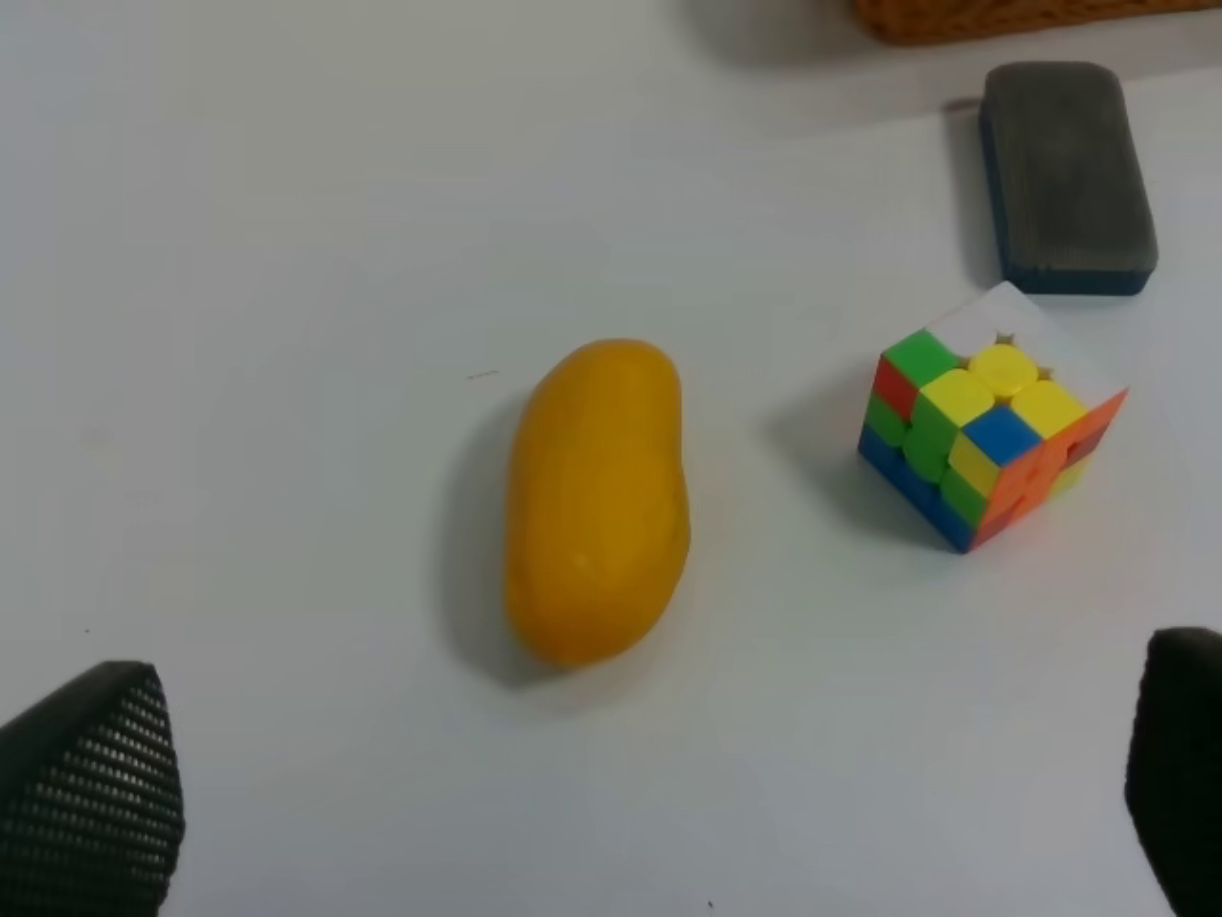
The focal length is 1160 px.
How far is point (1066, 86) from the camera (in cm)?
43.5
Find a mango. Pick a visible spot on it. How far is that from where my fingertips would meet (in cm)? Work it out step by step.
Where the fingertips would meet: pixel (639, 749), depth ≈ 12.0 cm
Mango: pixel (594, 497), depth ≈ 30.9 cm
Ahead = object depth - fingertip depth = 30.9 - 12.0 = 18.9 cm
Right of the fingertips ≈ -0.8 cm
Down from the fingertips ≈ -2.0 cm
Distance = sqrt(ahead^2 + right^2 + down^2) = sqrt(18.9^2 + (-0.8)^2 + (-2.0)^2) = 19.0 cm
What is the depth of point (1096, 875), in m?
0.29
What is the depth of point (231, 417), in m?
0.38
